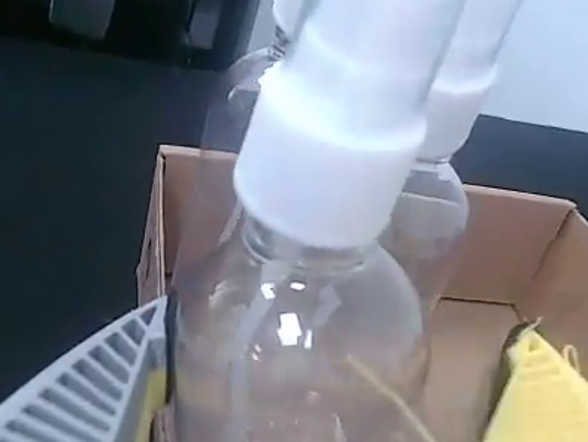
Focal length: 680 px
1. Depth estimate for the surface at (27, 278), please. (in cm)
23.3 centimeters
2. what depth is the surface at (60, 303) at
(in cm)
22.9 centimeters
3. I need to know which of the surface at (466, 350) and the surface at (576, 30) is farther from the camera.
the surface at (576, 30)
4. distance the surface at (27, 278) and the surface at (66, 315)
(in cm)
2.2 centimeters
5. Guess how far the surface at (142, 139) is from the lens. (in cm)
32.7 centimeters
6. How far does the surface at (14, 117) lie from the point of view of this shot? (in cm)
30.9 centimeters
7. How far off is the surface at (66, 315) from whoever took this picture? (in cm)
22.5 centimeters
